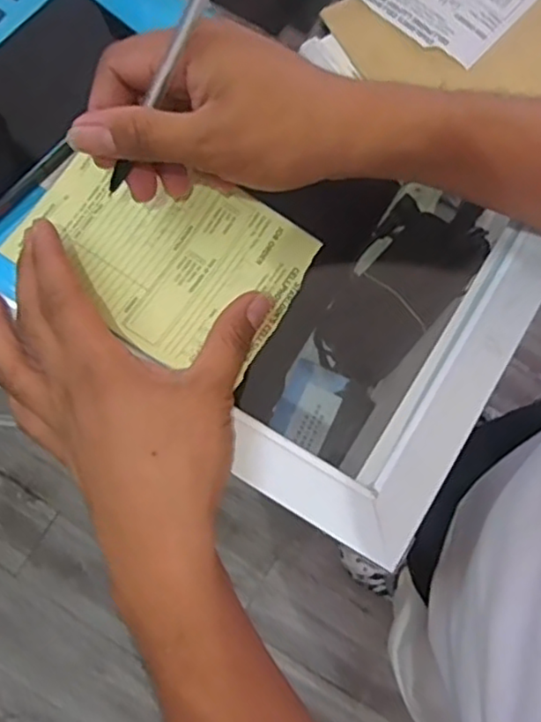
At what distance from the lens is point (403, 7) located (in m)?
0.389

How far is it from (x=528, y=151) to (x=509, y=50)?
130mm

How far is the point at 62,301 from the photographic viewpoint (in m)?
0.322

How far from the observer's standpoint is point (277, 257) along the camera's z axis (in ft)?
1.180

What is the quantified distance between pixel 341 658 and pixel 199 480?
1.110 metres

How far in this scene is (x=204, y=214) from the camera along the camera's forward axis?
36.5 centimetres

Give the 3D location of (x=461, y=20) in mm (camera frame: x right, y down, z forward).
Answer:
(116, -206, 384)

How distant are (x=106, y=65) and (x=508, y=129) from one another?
0.187 m

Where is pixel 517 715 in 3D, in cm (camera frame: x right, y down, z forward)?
(9.3, 13.3, 23.6)

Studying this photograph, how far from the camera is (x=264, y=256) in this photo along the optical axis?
36.0 centimetres

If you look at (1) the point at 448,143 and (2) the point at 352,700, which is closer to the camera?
(1) the point at 448,143

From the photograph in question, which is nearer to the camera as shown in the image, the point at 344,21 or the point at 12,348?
the point at 12,348

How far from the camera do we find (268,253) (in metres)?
0.360

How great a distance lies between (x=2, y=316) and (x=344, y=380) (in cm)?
30.3

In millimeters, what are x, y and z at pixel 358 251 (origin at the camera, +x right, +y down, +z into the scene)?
(84, -104, 611)

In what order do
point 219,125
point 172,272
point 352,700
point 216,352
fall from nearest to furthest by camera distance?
point 219,125, point 216,352, point 172,272, point 352,700

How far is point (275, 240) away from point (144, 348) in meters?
0.092

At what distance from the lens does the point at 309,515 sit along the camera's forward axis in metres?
0.327

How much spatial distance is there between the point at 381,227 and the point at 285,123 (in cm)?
33.0

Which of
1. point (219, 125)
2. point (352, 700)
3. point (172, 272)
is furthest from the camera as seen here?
point (352, 700)

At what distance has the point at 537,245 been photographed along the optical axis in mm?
352

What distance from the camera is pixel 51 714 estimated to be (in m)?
1.246
